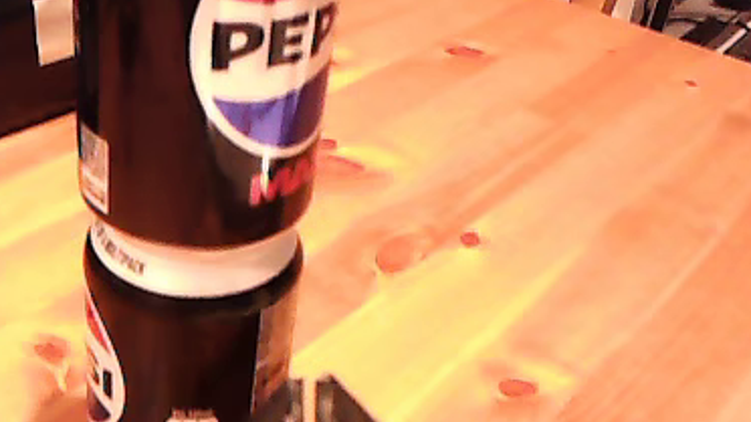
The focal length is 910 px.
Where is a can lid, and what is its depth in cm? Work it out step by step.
Position in the image: (172, 271)
Opposite edges: (98, 255), (285, 267)
Size in pixels = √((285 − 98)² + (267 − 255)²) = 187 px
Physical size ≈ 5.1 cm
Distance = focal length × physical size ÷ size in pixels = 910 × 5.1 ÷ 187 = 24.8 cm
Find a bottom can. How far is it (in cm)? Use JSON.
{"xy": [186, 326], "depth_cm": 24.7}
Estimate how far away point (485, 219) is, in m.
0.472
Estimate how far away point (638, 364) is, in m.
0.391
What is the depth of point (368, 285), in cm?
41.9
